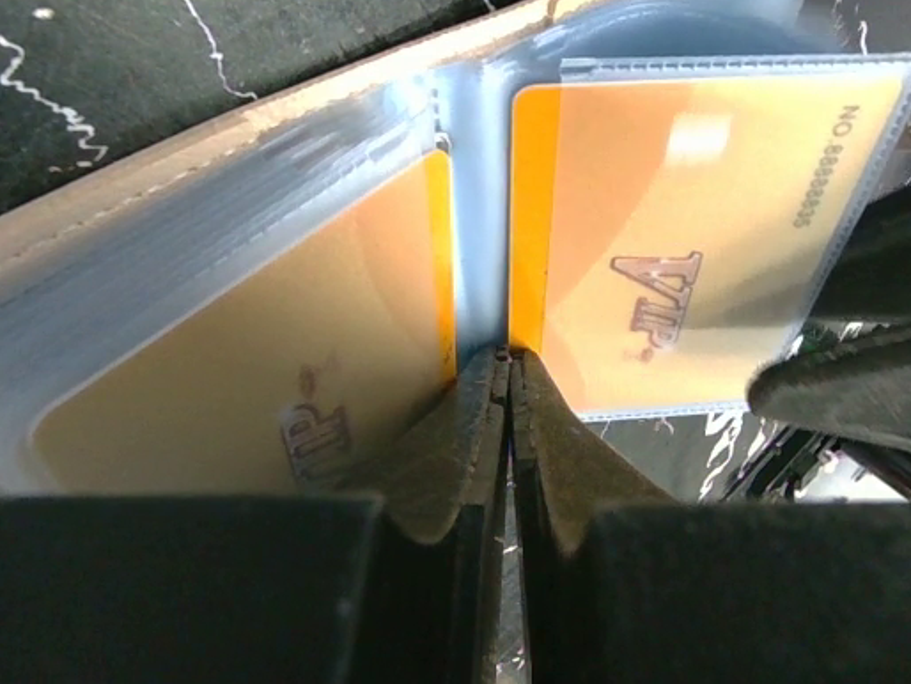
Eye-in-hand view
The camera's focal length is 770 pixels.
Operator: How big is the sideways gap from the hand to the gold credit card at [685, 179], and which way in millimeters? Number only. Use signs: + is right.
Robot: 27
